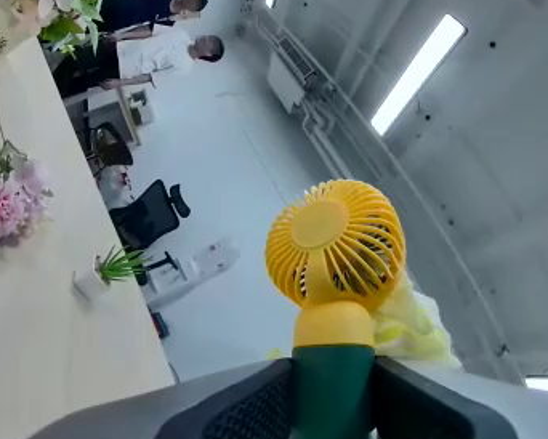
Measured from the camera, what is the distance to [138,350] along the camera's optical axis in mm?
464

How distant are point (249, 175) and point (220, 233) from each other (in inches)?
35.90

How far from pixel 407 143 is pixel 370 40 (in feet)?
4.697

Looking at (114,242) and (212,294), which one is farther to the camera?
(212,294)

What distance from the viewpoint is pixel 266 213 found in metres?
3.165

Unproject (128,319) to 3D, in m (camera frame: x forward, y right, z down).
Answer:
(0.508, -0.339, 0.218)

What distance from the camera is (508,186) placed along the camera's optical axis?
1.876 meters

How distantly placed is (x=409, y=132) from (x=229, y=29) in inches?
161.21

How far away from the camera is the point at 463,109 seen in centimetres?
204.9

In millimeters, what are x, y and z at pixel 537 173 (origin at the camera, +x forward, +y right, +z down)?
(1540, 2560, -547)

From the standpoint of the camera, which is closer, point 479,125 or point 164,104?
point 479,125

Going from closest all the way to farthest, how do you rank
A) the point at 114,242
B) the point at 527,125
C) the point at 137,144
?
the point at 114,242, the point at 527,125, the point at 137,144

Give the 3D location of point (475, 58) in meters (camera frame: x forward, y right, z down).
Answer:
(1.712, 1.917, -1.731)

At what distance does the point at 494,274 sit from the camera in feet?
7.464

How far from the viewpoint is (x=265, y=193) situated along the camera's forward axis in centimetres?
328.7

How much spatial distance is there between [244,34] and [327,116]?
3.105 metres

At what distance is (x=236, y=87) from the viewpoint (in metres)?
4.023

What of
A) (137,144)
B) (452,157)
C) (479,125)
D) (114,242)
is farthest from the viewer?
(137,144)

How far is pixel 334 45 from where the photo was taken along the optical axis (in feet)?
10.294

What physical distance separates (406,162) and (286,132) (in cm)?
190.2

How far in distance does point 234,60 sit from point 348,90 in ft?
7.899

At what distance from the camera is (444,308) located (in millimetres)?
2707

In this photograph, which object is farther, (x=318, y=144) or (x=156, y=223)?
(x=318, y=144)
